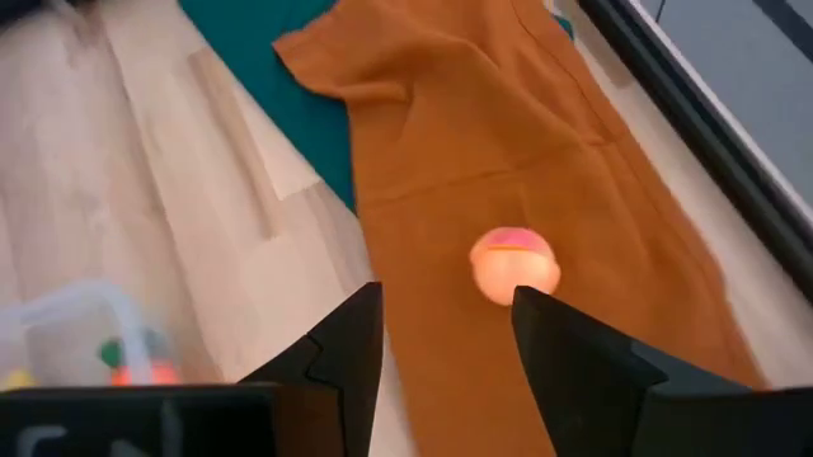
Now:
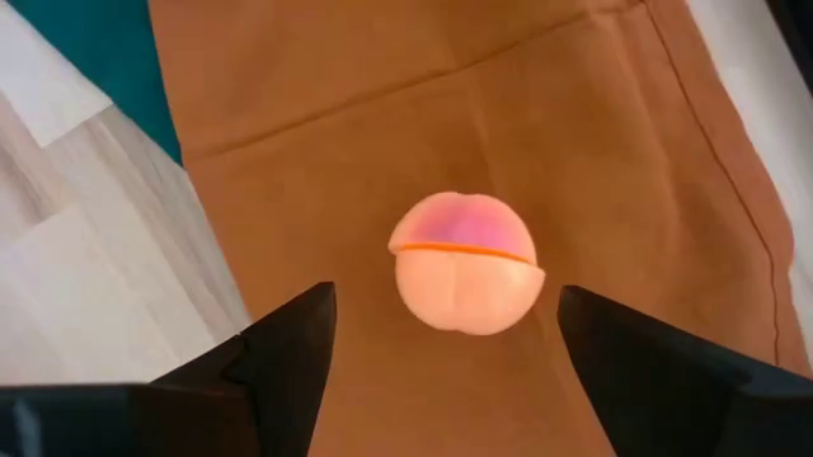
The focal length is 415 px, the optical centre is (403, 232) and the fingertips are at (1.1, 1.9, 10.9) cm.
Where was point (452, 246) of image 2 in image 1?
[506, 246]
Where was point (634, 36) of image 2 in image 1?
[610, 158]
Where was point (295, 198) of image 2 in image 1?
[418, 233]
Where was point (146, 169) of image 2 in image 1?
[334, 216]
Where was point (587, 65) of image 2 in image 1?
[581, 169]
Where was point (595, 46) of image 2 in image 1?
[585, 161]
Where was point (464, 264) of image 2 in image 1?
[512, 255]
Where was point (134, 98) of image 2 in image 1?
[334, 176]
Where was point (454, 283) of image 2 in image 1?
[507, 266]
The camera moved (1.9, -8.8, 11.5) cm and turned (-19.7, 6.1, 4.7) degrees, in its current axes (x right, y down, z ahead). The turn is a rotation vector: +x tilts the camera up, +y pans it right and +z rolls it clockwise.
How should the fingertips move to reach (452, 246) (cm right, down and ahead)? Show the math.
Same point in image 1: (506, 246)
Lens distortion: small
Without the rotation = (506, 246) rotated by (19.7, -6.1, -4.7) degrees = (459, 93)
Disparity in y = 93 - 246 = -153 px
Pixels from centre = 93 - 232 = -139 px
Depth = (focal length * move down - pixels from centre * move ahead) / disparity = (415 * (-8.8) - (-139) * 11.5) / (-153) = (-3652 - (-1598.5)) / (-153) = -2053.5 / (-153) = 13.4 cm
Right of the camera = (x - centre x) * depth / focal length = (452 - 403) * 13.4 / 415 = 1.6 cm
Down from the camera = (y - centre y) * depth / focal length = (246 - 232) * 13.4 / 415 = 0.5 cm
From the fingertips = (right, down, depth) - fingertips = (1.6, 0.5, 13.4) - (1.1, 1.9, 10.9) = (0.5, -1.4, 2.5) cm
If I closed now, would that point be between the fingertips? no
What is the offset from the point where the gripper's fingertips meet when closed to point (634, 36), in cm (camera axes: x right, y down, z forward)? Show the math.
Same point in image 1: (610, 158)
Lens distortion: small
Without the rotation = (610, 158) rotated by (19.7, -6.1, -4.7) degrees = (568, -15)
Disparity in x = 568 - 634 = -66 px
Pixels from centre = 568 - 403 = 165 px
Depth = (focal length * move right - pixels from centre * move ahead) / disparity = (415 * 1.9 - 165 * 11.5) / (-66) = (788.5 - 1897.5) / (-66) = -1109 / (-66) = 16.8 cm
Right of the camera: about 9.5 cm
Down from the camera: about -8.0 cm
From the fingertips = (right, down, depth) - fingertips = (9.5, -8.0, 16.8) - (1.1, 1.9, 10.9) = (8.4, -9.9, 5.9) cm
If I closed now, would that point be between the fingertips? no
